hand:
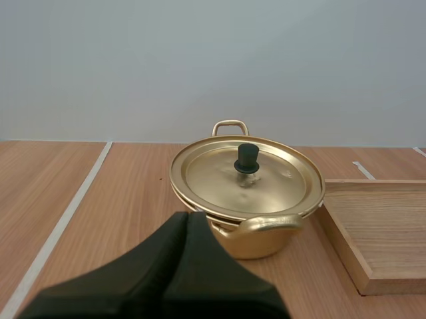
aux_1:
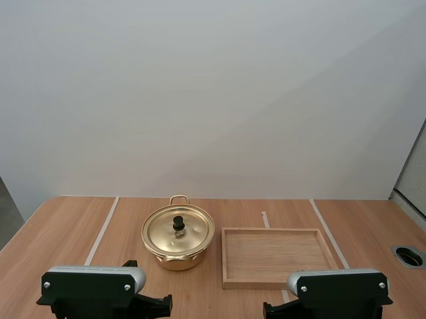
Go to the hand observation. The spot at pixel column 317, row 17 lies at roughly 39.6 centimetres from the camera.
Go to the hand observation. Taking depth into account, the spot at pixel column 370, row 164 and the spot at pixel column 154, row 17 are 43.8 centimetres apart.
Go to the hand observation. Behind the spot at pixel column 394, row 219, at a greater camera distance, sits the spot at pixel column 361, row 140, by 18.8 centimetres.
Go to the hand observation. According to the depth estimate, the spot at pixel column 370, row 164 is 46.2 centimetres from the camera.
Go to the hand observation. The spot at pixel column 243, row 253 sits 25.7 centimetres from the camera.
